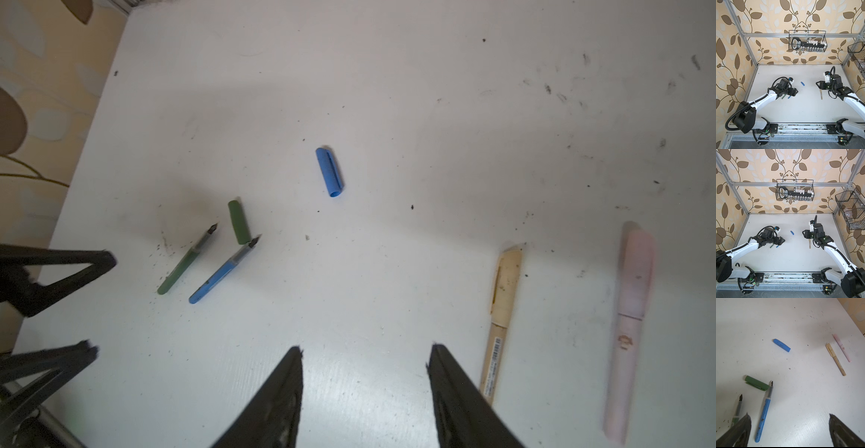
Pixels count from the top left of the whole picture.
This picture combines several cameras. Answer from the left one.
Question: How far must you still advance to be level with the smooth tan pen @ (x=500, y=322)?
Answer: about 0.083 meters

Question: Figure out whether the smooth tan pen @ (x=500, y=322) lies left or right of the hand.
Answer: right

